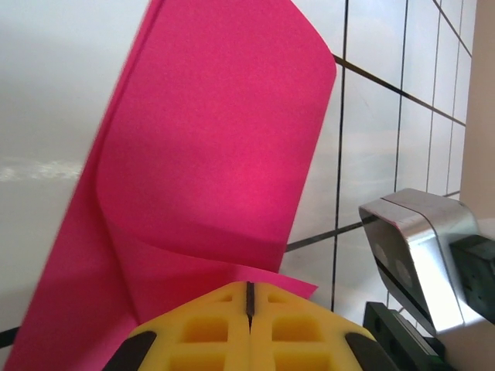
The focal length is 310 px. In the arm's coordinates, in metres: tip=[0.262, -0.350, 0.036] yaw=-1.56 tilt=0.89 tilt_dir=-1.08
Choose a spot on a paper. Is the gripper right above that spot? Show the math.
Paper: at (181, 212)
Spot straight below the gripper: (199, 277)
Gap right in the picture ≈ -0.006 m
Gap up in the picture ≈ 0.024 m
Picture right, in the arm's axes = (cos(yaw), sin(yaw)) = (cos(-1.56), sin(-1.56)) = (0.011, -1.000)
Picture up, in the arm's axes = (-sin(yaw), cos(yaw)) = (1.000, 0.011)
Move = gap right × picture right + gap up × picture up = -0.006 × (0.011, -1.000) + 0.024 × (1.000, 0.011) = (0.024, 0.006) m
New position = tip + move = (0.262, -0.350) + (0.024, 0.006) = (0.286, -0.344) m
Length of the move = √(0.024² + 0.006²) = 0.025 m
Lined up (within 0.02 m)? 0.025 ≥ 0.02, so no
